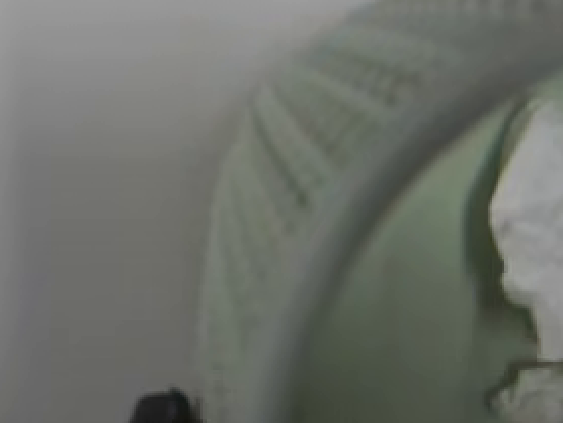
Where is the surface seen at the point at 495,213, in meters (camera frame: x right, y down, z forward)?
(0.035, 0.000, 0.170)

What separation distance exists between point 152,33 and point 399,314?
0.209ft

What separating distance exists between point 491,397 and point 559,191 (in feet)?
0.126

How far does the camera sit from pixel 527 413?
0.182 meters

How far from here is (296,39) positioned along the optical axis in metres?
0.172

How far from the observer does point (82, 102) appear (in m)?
0.162

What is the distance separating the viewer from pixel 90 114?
0.535 ft

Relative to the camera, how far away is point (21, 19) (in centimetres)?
15.7

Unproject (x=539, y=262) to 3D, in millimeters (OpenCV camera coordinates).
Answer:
(43, 8, 173)

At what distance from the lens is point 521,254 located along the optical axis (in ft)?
0.565

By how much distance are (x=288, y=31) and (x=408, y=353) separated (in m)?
0.059

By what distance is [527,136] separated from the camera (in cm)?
16.8

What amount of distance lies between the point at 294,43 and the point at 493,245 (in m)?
0.048

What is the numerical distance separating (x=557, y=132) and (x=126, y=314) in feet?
0.257

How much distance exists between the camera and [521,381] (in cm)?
18.0

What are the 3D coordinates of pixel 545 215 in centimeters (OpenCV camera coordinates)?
(4.4, 0.1, 17.1)

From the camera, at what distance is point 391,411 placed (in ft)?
0.584
